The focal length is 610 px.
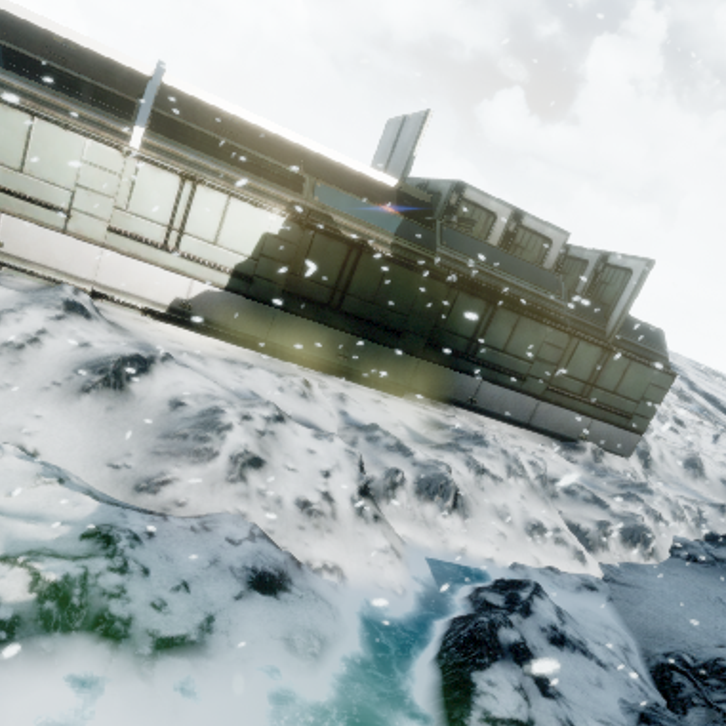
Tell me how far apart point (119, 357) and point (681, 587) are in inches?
409

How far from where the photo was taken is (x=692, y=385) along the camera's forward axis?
39.6m

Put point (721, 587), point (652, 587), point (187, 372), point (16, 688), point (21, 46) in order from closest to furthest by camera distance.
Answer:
1. point (16, 688)
2. point (187, 372)
3. point (652, 587)
4. point (721, 587)
5. point (21, 46)

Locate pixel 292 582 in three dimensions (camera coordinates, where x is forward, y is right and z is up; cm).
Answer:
(655, -80, -248)

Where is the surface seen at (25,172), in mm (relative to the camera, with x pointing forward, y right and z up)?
(11090, -6108, 3373)

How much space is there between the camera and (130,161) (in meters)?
11.6

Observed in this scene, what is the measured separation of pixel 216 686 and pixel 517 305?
12176 mm

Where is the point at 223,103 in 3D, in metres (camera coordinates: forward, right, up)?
(14.71, -3.26, 5.85)

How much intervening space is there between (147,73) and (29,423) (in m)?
9.81

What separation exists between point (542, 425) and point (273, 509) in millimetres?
10213

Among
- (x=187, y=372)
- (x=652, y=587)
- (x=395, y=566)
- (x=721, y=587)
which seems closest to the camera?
(x=395, y=566)

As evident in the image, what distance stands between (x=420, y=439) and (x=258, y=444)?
15.3 feet

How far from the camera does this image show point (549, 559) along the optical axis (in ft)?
34.3

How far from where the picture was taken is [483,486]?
36.2 ft

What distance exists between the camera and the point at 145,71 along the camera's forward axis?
46.1ft

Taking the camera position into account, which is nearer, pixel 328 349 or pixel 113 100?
pixel 328 349

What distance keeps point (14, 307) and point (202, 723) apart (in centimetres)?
715

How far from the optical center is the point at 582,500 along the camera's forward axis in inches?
501

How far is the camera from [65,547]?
5.44 meters

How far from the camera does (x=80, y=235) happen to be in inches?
458

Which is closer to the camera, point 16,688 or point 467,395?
point 16,688

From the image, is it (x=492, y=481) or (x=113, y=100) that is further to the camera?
(x=113, y=100)

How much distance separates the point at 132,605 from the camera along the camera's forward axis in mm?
5036
